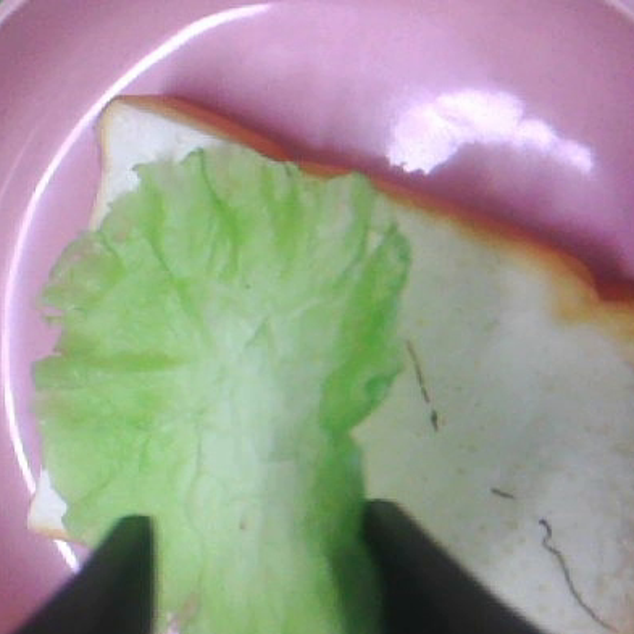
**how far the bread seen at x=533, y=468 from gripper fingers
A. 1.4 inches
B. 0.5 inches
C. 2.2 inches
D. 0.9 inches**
C.

